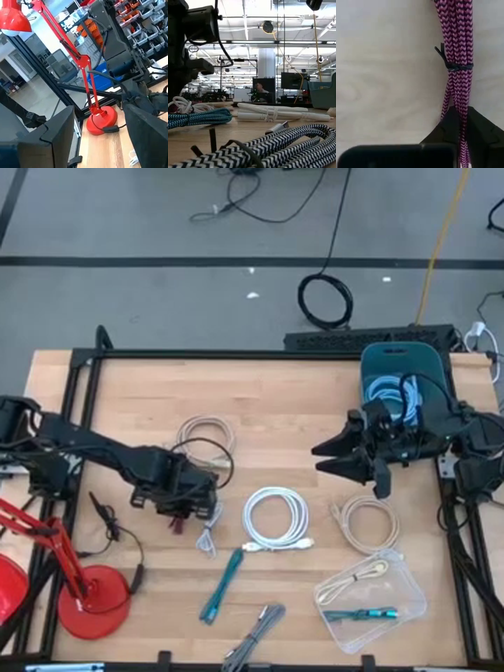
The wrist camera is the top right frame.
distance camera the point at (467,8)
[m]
0.072 m
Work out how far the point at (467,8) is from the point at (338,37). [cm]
6.8 cm
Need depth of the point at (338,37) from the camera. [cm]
8.7 cm
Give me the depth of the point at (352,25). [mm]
84 mm
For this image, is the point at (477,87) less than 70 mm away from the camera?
no
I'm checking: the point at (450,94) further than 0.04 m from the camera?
yes
